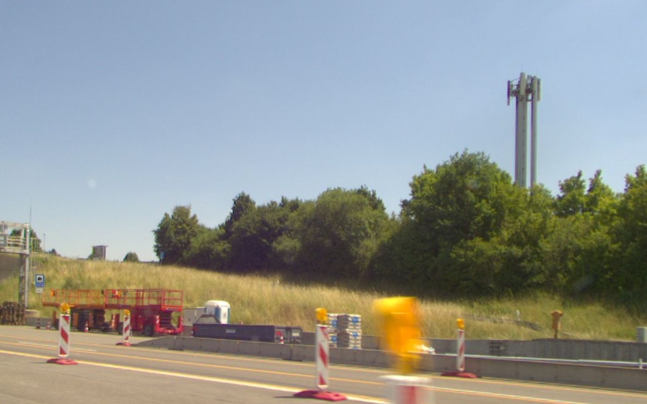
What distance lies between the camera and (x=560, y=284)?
4588 centimetres

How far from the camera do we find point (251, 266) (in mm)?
76055

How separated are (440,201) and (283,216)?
1144 inches

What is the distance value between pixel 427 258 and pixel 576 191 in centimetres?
1305

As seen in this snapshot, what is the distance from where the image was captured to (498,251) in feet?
161

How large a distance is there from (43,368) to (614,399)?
1288cm

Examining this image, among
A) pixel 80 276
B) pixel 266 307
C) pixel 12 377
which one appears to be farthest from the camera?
pixel 80 276

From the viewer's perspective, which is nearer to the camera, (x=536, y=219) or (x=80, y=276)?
(x=536, y=219)

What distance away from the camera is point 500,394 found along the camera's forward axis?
1382 centimetres

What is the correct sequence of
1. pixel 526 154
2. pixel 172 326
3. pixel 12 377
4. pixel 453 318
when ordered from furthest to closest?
pixel 526 154 → pixel 172 326 → pixel 453 318 → pixel 12 377

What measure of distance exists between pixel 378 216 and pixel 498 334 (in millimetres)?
32355

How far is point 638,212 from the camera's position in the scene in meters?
45.3

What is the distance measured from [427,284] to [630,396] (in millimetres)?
38387

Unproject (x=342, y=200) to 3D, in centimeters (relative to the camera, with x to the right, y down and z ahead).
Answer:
(172, -3, 6441)

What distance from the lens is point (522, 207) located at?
54417 mm

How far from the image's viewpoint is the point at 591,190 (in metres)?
55.3

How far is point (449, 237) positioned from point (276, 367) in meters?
35.2

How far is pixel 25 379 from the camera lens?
12092 mm

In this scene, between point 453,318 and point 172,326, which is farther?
point 172,326

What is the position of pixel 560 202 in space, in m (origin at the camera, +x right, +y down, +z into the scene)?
(19.09, 0.28, 55.57)

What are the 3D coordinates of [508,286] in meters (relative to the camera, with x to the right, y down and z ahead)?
(13.11, 5.95, 47.70)

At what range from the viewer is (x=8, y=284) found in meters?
67.0

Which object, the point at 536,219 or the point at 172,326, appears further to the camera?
the point at 536,219
